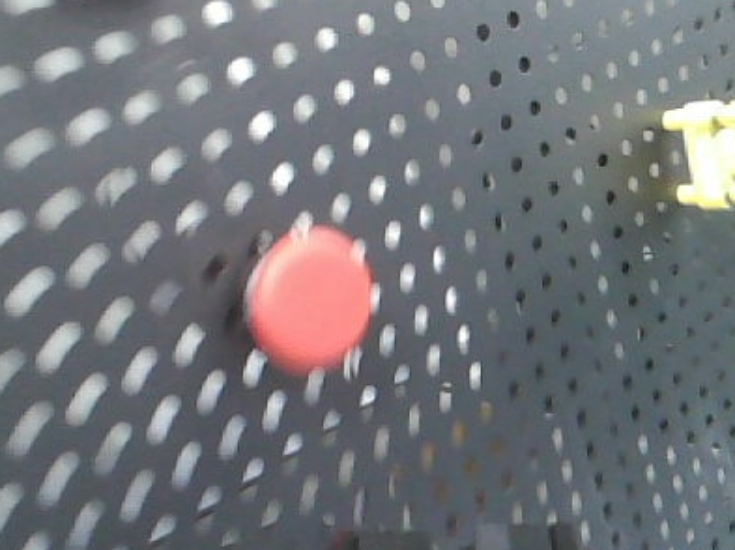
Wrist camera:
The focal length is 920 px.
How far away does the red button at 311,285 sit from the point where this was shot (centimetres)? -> 26.3 centimetres.
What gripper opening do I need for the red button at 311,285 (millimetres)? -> 37 millimetres.
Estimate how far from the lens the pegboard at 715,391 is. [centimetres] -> 45.2 centimetres.
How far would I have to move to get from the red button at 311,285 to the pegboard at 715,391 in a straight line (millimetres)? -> 257 millimetres.
